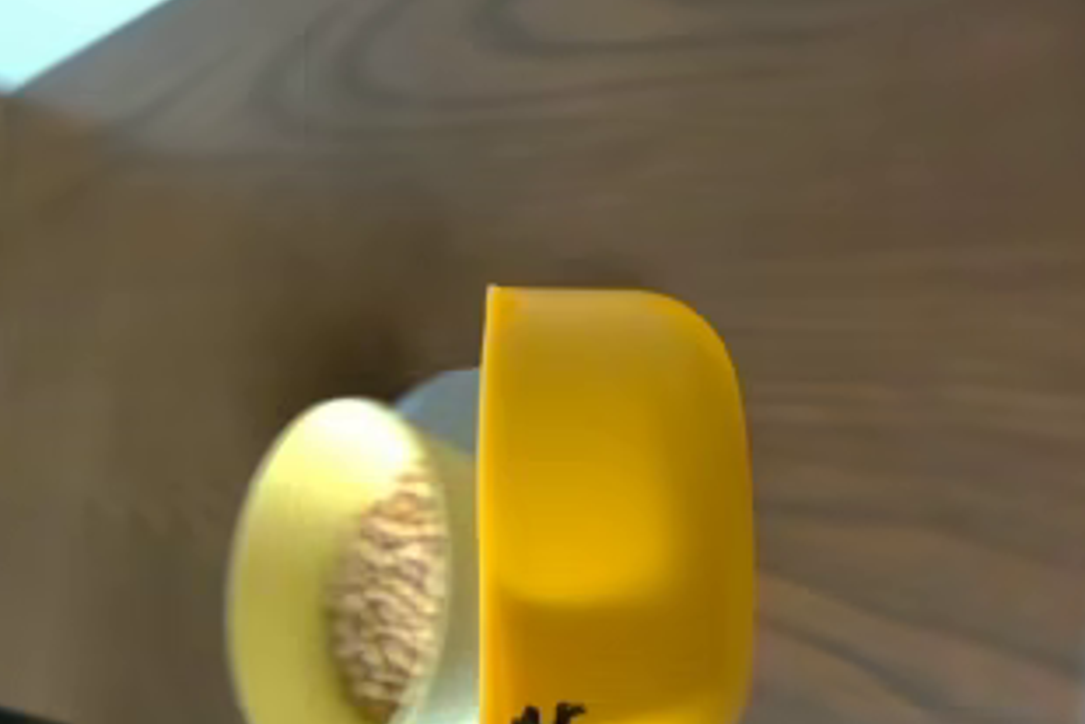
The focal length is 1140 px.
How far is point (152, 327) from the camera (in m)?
0.700
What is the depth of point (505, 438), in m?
0.115
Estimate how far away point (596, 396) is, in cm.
11.9
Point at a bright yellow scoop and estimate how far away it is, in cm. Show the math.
Position in the image: (617, 473)
Opposite edges: (481, 538), (751, 535)
Size in pixels = √((751 - 481)² + (538 - 535)²) = 270 px
Actual size ≈ 2.9 cm
Depth = focal length · actual size / size in pixels = 1140 · 2.9 / 270 = 12.2 cm
